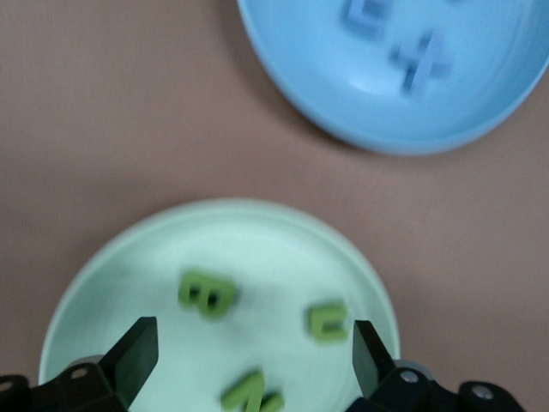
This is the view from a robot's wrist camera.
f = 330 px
- Report the depth value at the point at <408, 166>.
A: 0.418 m B: 0.208 m
- B
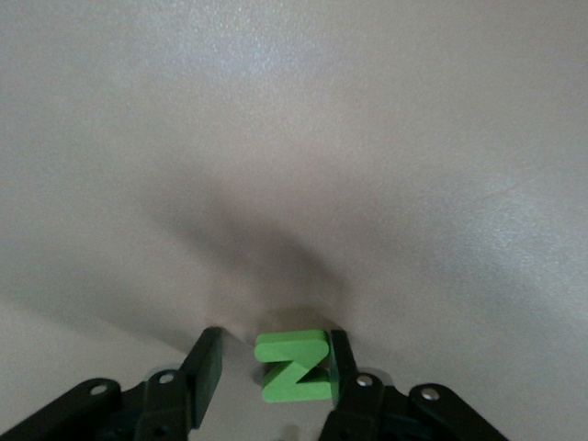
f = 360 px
- Report the depth value at the point at <433, 410>.
A: 0.394 m B: 0.785 m C: 0.198 m D: 0.099 m
- D
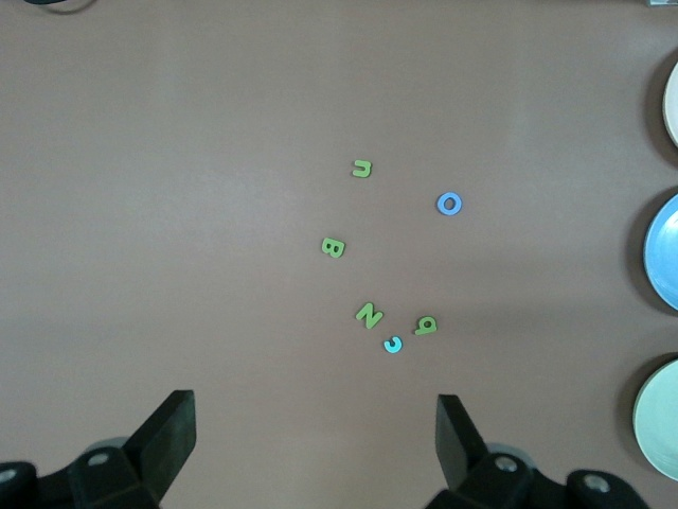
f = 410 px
- Report the depth value at the point at <585, 200>.
A: 2.649 m B: 0.602 m C: 0.287 m D: 1.263 m
- B
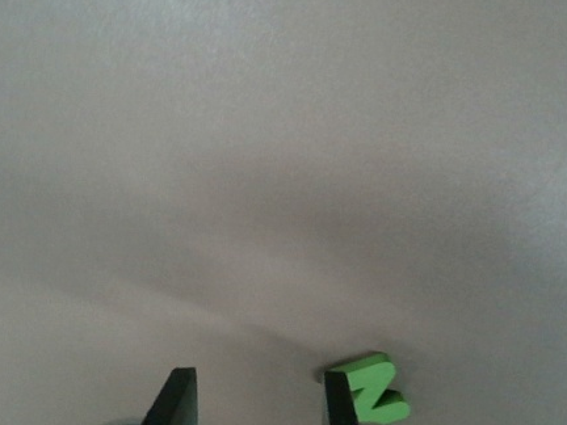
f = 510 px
- Report the depth value at the point at <16, 345>.
A: 0.374 m B: 0.082 m C: 0.225 m D: 0.136 m
- C
